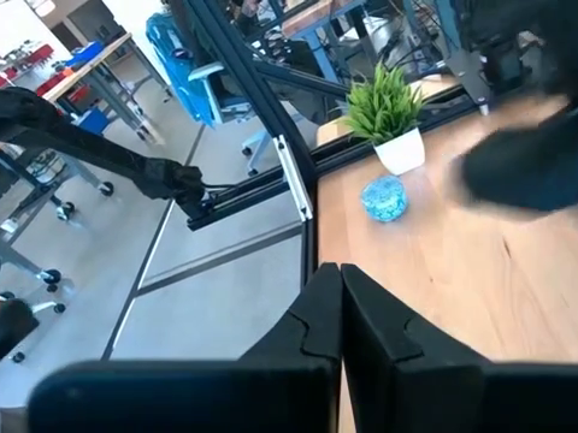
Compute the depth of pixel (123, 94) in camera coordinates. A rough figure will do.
It's roughly 5.0 m from the lens.
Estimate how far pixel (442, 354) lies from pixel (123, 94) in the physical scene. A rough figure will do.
Around 5.6 m.
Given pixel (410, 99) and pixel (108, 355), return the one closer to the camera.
Pixel (410, 99) is closer to the camera.
